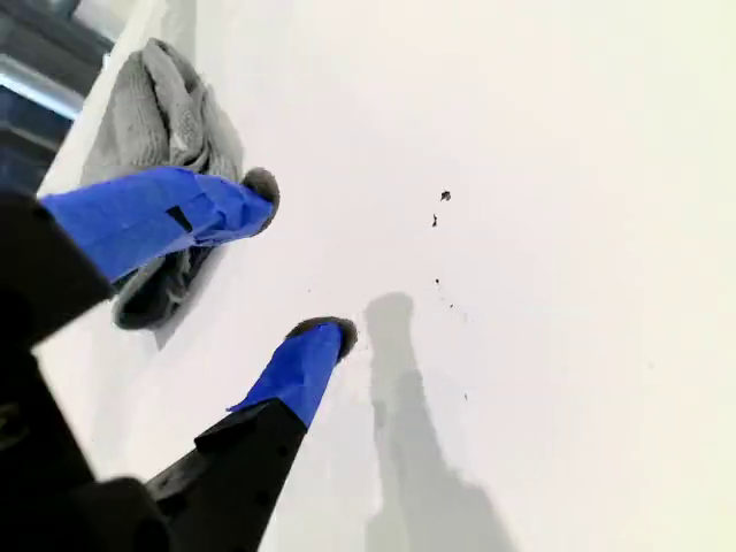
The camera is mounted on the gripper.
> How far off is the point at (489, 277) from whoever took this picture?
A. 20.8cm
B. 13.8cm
B.
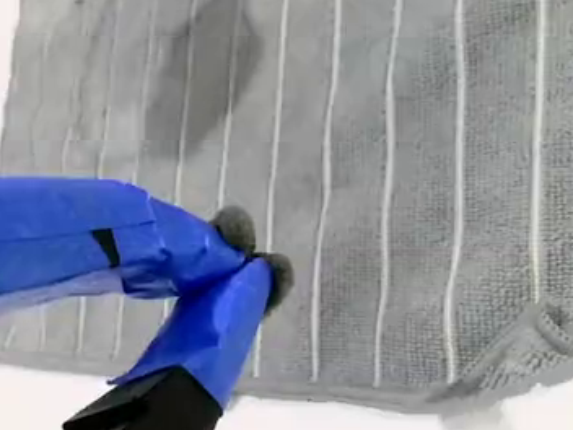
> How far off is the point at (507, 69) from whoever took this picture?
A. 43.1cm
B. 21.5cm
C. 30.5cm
B.
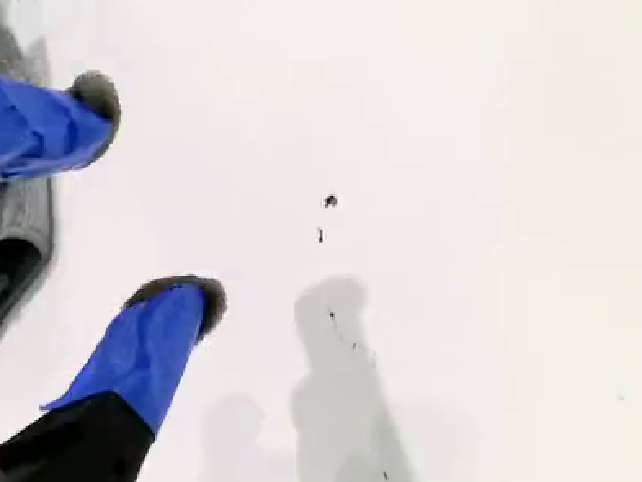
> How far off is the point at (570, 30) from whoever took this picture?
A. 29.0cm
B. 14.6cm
B.
